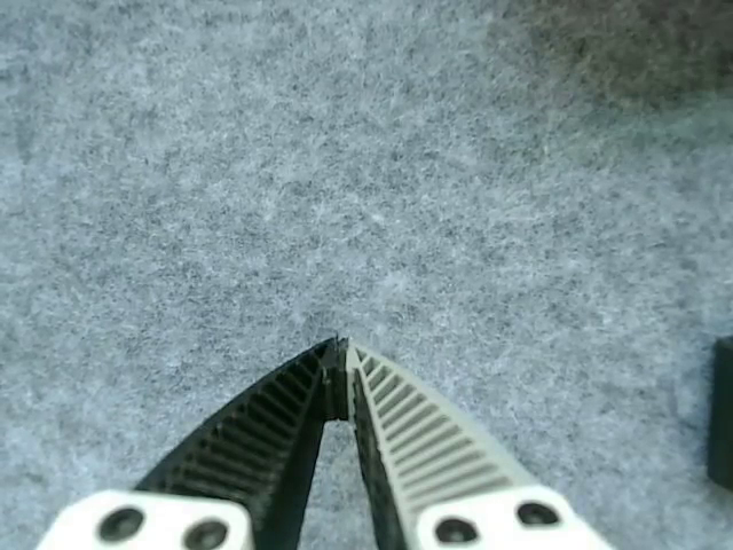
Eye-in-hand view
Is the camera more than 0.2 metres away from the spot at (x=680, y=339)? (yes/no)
no
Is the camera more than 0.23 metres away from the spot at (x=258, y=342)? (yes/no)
no
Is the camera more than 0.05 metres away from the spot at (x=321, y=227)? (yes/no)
yes
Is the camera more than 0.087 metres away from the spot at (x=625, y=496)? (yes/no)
yes
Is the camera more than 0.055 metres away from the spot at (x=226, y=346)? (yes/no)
yes
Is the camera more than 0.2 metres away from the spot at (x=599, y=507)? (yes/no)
no
